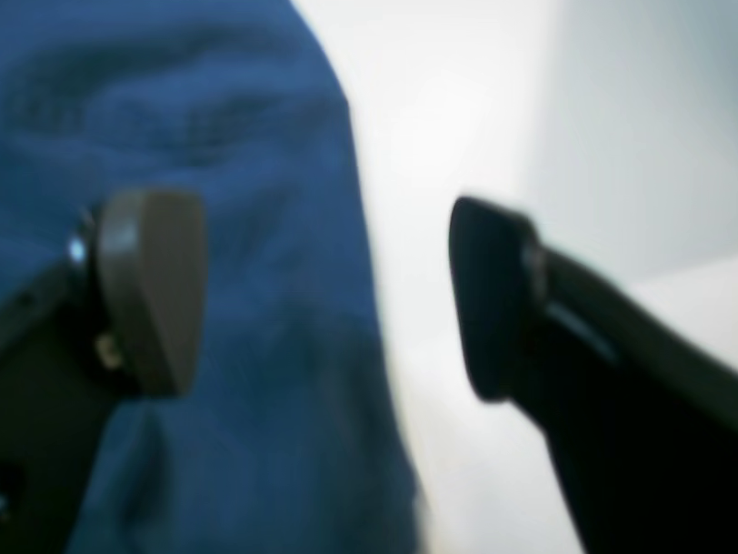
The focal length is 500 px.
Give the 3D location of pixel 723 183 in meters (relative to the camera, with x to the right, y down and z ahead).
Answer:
(0.146, -0.039, 0.218)

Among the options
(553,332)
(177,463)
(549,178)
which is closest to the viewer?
(553,332)

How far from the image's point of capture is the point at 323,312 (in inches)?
6.99

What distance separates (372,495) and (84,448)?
117mm

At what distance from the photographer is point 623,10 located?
214 mm

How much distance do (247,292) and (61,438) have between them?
0.101 m

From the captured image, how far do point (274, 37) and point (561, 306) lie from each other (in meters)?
0.152

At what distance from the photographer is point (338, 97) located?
0.602 ft

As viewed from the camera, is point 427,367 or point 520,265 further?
point 427,367

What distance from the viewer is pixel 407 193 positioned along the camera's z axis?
0.615ft

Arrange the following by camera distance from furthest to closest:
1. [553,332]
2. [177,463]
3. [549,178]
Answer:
1. [549,178]
2. [177,463]
3. [553,332]

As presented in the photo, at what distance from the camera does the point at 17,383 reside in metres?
0.064

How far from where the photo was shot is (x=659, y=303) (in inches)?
8.12

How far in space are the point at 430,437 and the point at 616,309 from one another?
12.1cm

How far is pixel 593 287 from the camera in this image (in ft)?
0.259

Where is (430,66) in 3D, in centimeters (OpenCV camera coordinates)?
(2.3, -8.1, 19.3)

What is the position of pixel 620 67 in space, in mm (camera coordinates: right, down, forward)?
(103, -86, 212)

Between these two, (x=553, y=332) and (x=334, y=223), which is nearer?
(x=553, y=332)

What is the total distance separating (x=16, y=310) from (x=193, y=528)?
0.120 meters

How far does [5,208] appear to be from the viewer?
0.519ft

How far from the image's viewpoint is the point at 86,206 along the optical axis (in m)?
0.163

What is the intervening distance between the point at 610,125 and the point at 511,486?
0.145m

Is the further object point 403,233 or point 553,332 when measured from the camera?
point 403,233
